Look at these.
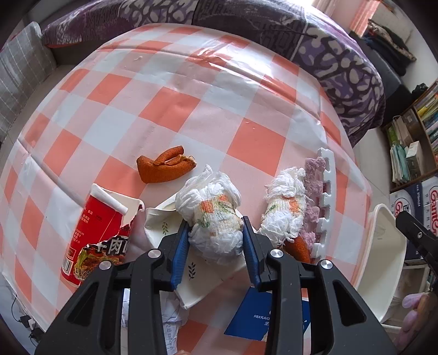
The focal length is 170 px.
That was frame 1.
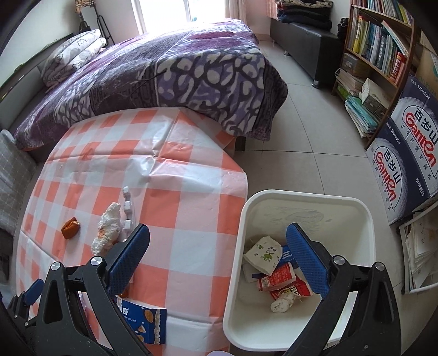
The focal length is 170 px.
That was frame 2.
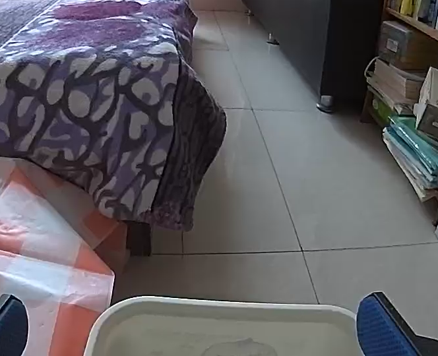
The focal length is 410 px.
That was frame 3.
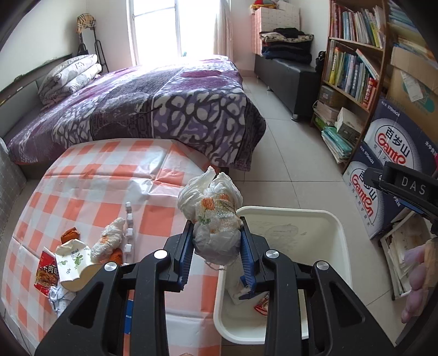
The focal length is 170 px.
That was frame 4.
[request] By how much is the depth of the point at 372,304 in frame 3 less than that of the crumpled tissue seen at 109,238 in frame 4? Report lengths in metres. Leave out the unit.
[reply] 0.116
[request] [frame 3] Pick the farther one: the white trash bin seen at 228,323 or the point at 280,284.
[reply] point at 280,284
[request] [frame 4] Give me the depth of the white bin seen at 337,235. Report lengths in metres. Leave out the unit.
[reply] 0.245
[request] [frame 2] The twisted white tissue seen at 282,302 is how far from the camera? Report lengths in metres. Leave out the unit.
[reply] 0.272
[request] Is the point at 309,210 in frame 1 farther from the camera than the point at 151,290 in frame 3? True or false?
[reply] False.
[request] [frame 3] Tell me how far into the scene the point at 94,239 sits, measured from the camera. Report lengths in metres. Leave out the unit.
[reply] 0.541
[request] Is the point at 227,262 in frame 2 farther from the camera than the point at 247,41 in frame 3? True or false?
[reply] False.
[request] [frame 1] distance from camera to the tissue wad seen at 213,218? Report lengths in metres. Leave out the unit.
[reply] 0.096
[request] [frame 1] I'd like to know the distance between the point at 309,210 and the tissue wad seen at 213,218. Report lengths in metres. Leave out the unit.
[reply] 0.111
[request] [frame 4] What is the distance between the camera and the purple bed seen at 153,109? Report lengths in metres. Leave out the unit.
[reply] 0.446
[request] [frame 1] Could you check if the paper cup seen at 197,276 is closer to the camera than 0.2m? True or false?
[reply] True.
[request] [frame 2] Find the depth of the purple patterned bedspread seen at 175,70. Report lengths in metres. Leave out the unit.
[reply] 0.350
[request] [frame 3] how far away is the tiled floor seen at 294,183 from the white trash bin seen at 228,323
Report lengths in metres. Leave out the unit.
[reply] 0.631
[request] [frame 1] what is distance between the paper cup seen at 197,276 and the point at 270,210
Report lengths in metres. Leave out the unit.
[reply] 0.078
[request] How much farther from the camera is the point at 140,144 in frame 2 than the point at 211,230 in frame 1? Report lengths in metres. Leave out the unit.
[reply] 0.204
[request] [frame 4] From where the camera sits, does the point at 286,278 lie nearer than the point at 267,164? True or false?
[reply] True.
